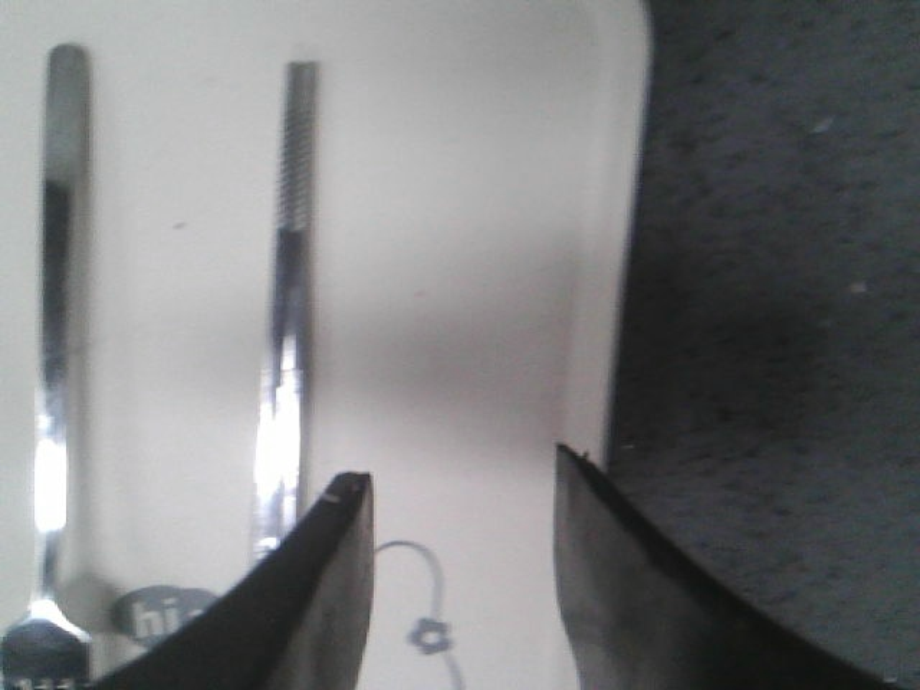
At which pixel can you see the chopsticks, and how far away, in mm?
(288, 331), 185mm
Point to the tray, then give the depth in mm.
(460, 216), 184mm
